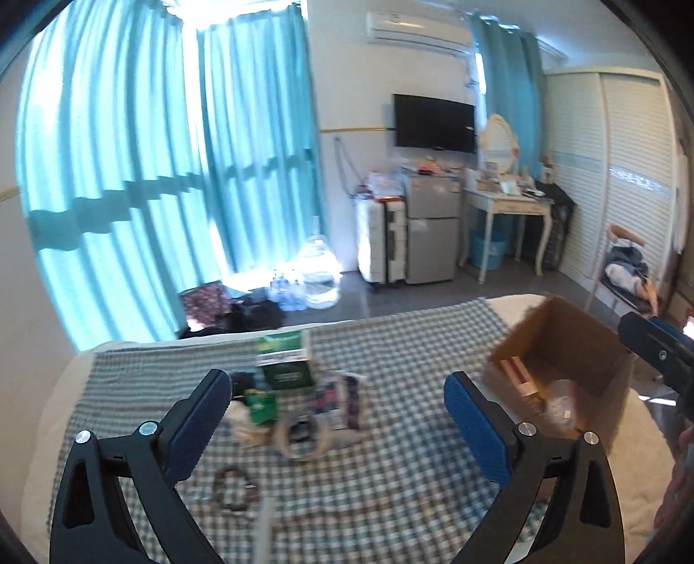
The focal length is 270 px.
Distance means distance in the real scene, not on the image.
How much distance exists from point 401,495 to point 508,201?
6.410 feet

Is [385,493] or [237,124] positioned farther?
[237,124]

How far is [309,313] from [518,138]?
2.306 meters

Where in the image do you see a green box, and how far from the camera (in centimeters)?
(286, 360), 42.5 centimeters

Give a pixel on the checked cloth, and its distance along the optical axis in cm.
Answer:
(412, 469), 31.0 cm

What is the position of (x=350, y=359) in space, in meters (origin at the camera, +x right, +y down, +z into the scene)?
(0.027, 0.120, 0.511)

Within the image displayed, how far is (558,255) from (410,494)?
2535 mm

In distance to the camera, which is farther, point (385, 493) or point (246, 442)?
point (246, 442)

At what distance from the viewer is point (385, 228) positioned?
1651mm

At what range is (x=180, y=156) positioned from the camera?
4.497ft

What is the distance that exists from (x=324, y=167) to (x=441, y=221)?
0.914 m

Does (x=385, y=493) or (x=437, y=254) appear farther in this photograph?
(x=437, y=254)

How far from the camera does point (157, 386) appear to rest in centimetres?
46.3

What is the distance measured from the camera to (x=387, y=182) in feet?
5.298

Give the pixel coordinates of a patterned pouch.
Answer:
(338, 401)

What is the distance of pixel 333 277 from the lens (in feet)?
5.625

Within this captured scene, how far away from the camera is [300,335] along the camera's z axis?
0.468 metres

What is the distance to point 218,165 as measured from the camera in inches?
67.71

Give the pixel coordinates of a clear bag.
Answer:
[560, 406]

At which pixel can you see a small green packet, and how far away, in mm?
(263, 406), 401 mm

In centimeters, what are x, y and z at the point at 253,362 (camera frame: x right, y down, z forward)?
(-17.1, 13.4, 52.3)

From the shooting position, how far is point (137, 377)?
1.553 feet
